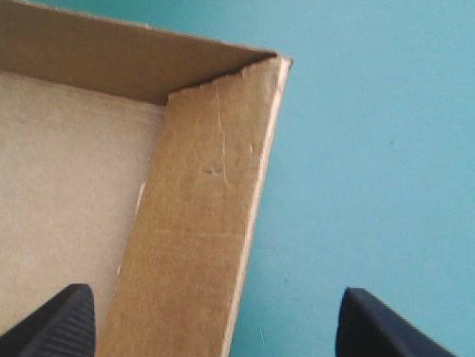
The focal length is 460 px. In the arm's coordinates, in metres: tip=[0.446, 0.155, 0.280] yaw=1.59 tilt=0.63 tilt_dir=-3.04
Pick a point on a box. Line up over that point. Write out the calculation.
Box: at (90, 149)
Where the gripper would land: (225, 322)
Offset right in the picture ≈ -0.095 m
Offset up in the picture ≈ 0.112 m
Picture right, in the arm's axes = (cos(yaw), sin(yaw)) = (cos(1.59), sin(1.59)) = (-0.019, 1.000)
Picture up, in the arm's axes = (-sin(yaw), cos(yaw)) = (-1.000, -0.019)
Move = offset right * picture right + offset up * picture up = -0.095 * (-0.019, 1.000) + 0.112 * (-1.000, -0.019) = (-0.110, -0.097) m
Goal = tip + move = (0.446, 0.155) + (-0.110, -0.097) = (0.336, 0.058) m
Length of the move = sqrt((-0.110)^2 + (-0.097)^2) = 0.147 m
Lined up before moving (within 0.02 m)? 0.147 >= 0.02, so no
